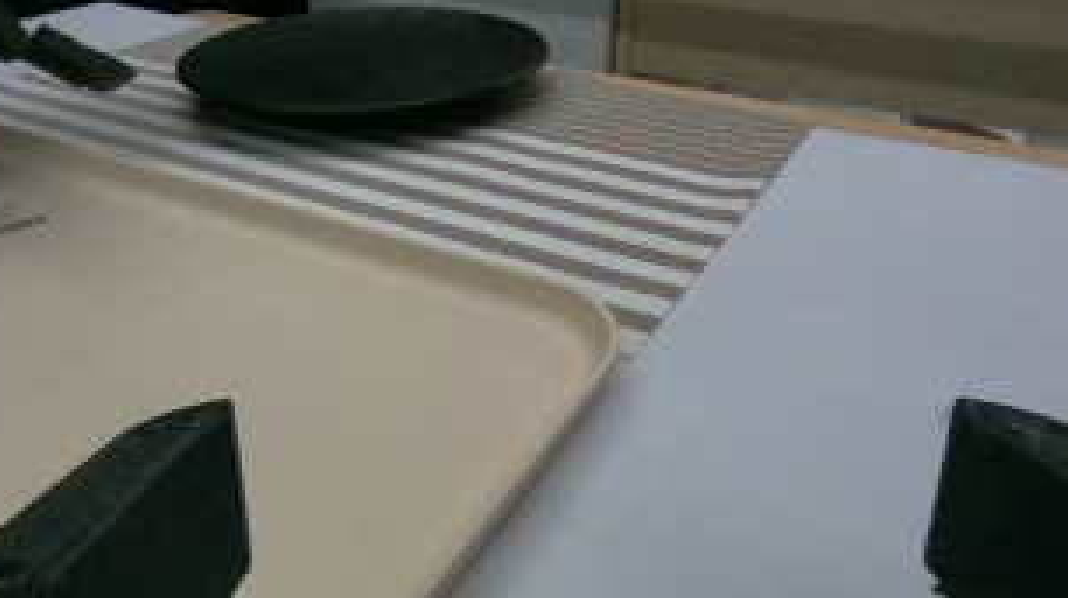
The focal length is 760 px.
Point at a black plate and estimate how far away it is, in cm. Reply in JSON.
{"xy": [365, 61], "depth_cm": 45.8}
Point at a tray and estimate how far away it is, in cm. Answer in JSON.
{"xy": [43, 299], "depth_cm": 26.2}
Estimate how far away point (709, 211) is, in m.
0.321
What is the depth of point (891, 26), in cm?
124.7
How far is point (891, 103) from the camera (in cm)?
131.1
